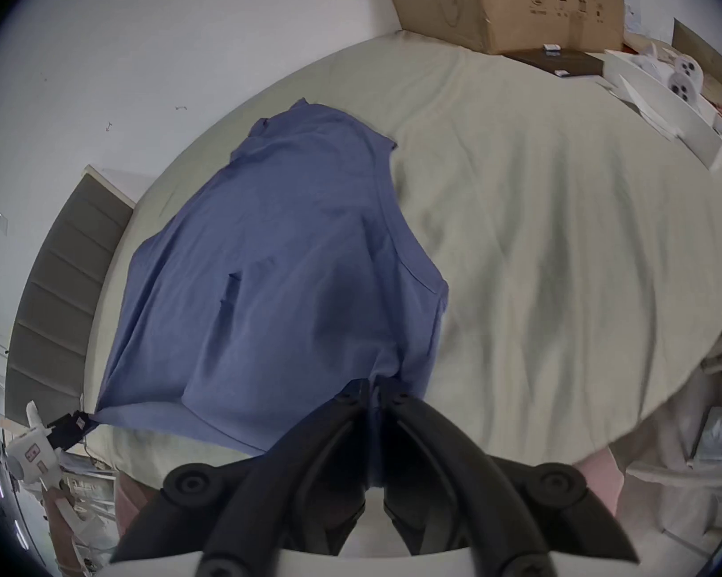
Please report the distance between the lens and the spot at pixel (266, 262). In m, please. I'd estimate 0.255 metres.
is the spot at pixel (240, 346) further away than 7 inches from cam Yes.
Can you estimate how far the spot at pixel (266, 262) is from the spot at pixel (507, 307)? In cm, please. It's about 22.9 centimetres.
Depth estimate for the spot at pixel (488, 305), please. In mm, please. I'd say 162 millimetres.
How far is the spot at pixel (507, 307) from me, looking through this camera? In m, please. Maybe 0.156 metres.
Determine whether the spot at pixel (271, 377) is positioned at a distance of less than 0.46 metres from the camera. Yes.
